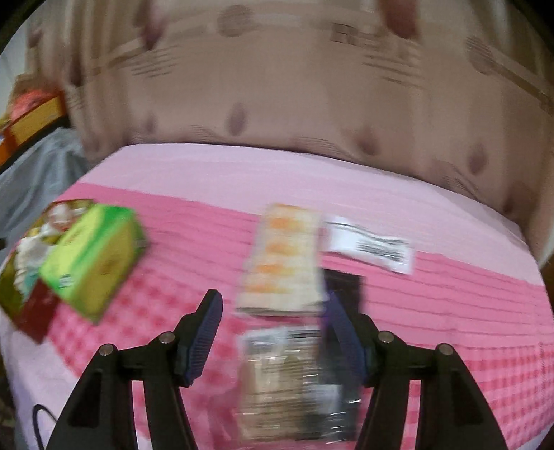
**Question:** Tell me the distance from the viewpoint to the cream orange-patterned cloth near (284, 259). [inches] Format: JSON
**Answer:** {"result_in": 8.4}

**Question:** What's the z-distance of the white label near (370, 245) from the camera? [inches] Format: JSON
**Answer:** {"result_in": 9.6}

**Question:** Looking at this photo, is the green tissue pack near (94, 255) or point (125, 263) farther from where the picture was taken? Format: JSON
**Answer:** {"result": "point (125, 263)"}

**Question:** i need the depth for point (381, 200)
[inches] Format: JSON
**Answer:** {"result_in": 13.3}

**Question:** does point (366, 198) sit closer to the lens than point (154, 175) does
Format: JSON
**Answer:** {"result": true}

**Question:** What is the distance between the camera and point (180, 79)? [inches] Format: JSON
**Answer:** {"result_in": 16.2}

